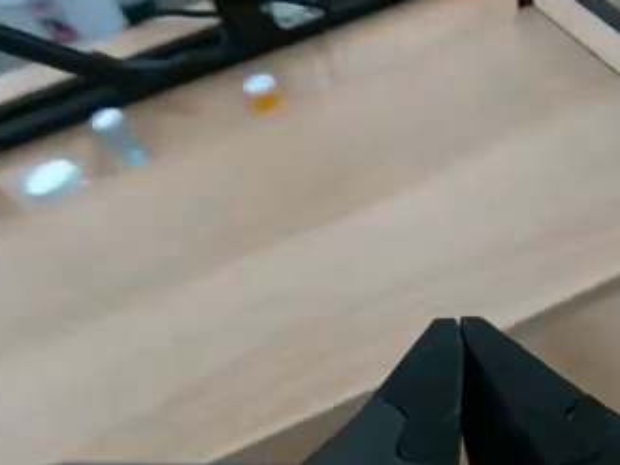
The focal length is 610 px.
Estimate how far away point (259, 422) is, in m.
0.222
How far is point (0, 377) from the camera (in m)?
0.261
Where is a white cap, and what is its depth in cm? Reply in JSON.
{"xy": [51, 177], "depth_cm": 46.2}
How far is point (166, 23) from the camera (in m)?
0.764
